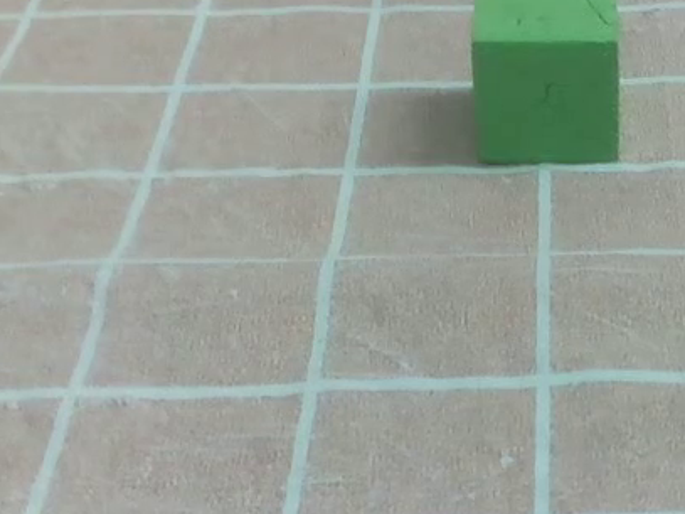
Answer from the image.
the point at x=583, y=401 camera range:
31.9 centimetres
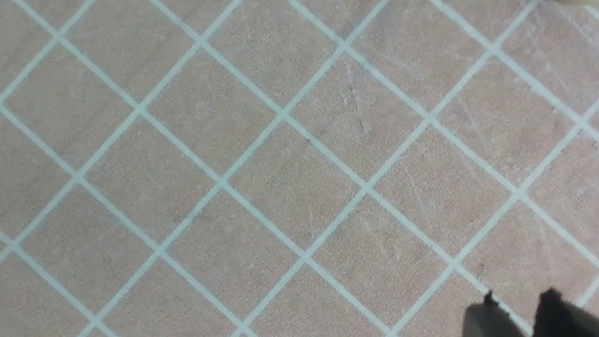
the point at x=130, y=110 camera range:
29.3 centimetres
